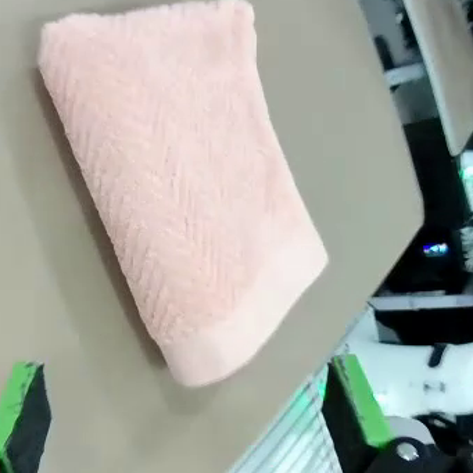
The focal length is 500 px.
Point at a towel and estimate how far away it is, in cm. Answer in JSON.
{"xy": [182, 176], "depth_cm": 34.1}
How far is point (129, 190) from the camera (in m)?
0.32
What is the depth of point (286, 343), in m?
0.49
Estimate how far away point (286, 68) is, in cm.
55.7
